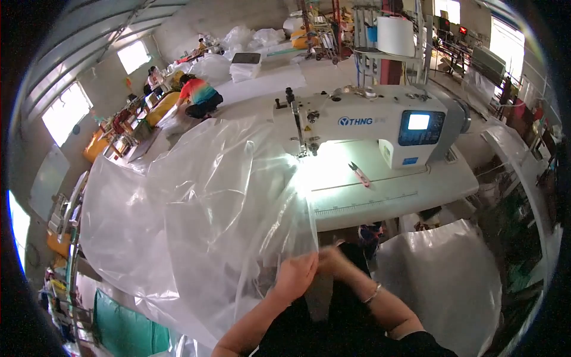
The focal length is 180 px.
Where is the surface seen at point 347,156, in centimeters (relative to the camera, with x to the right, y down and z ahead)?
(18.5, -7.8, 54.7)

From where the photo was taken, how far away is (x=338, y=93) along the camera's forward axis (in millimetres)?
372

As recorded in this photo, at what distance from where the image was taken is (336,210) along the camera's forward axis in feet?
1.486

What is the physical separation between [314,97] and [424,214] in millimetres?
923

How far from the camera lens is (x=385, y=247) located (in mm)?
680

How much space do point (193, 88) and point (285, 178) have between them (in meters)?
2.251

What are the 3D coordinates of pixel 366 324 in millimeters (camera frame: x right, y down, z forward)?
(181, 332, 296)

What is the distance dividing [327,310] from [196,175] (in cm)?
53.1

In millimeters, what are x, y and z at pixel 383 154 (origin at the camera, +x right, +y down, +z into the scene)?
(293, -82, 502)

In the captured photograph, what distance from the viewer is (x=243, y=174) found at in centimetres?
46.4

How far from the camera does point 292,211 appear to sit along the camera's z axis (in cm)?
45.8

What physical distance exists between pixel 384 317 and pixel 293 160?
52.4 cm

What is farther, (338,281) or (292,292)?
(338,281)

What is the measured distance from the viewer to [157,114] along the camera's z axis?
2.181 meters

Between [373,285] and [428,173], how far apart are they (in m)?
0.375

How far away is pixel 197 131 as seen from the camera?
0.618 meters

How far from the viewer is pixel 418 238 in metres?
0.604

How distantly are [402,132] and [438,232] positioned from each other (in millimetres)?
580

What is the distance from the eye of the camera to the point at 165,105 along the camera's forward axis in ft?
7.194
